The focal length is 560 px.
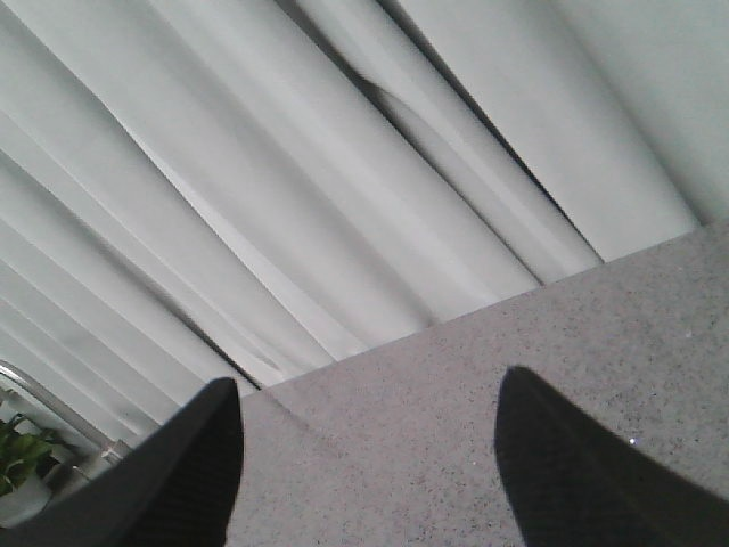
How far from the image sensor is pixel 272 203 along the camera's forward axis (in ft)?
2.322

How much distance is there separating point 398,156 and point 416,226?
0.091 meters

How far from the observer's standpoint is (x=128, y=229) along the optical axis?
2.716 ft

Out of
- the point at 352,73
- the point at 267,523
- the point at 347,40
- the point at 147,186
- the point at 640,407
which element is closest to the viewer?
the point at 640,407

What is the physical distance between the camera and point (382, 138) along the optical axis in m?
0.601

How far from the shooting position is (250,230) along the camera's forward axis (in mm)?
743

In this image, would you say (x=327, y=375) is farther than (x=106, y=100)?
Yes

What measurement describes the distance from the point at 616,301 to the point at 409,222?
24.2 centimetres

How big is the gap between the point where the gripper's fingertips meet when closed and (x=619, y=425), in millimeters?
370

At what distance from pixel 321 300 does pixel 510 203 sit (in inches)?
12.41

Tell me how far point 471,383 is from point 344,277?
0.777ft

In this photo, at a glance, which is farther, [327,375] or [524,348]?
[327,375]

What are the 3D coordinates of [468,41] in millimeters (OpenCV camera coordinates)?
(88, -194, 494)

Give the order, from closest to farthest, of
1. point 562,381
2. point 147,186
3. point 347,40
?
point 562,381 → point 347,40 → point 147,186

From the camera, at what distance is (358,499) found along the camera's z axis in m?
0.579

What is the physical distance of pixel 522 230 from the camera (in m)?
0.611

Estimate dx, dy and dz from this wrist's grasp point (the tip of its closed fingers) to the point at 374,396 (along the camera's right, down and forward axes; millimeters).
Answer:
(7, 141, 597)

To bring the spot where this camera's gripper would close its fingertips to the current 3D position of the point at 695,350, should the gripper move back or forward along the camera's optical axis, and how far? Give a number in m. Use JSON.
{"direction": "forward", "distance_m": 0.308}

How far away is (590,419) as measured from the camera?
9.1cm

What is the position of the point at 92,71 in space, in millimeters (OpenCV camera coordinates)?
(-324, -223, 661)

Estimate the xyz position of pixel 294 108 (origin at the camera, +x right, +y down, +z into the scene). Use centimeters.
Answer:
(-8.2, -16.9, 61.7)

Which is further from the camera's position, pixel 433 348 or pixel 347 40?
pixel 433 348

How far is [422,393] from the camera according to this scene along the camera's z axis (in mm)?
641

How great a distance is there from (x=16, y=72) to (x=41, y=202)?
0.288 metres

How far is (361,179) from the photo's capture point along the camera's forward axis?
2.126 feet

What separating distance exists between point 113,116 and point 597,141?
1.890ft

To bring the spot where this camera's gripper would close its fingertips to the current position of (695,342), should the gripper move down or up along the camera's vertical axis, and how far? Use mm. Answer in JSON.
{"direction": "down", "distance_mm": 30}
